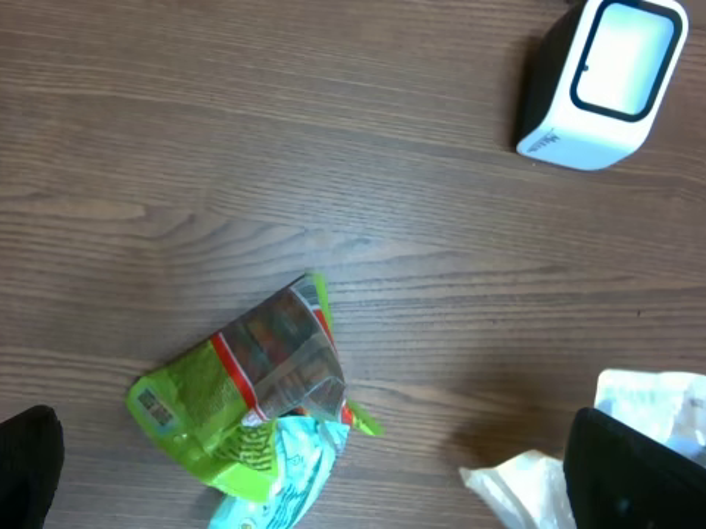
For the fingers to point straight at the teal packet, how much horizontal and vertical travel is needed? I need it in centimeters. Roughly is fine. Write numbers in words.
Zero centimetres to the right, then nineteen centimetres down

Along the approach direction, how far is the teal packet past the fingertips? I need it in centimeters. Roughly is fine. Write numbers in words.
Eighteen centimetres

